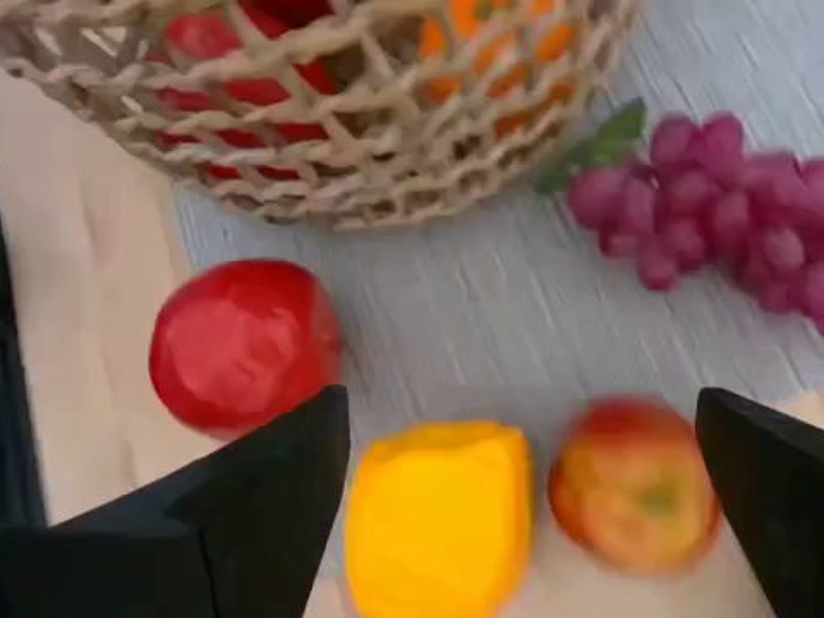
Which side edge, left or right, would the red fruit at x=246, y=333 leave the frame through if it took the longest horizontal path out? right
Would it be wrong to deny that the red fruit at x=246, y=333 is to the right of the red apple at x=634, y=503, from the camera's perspective? no
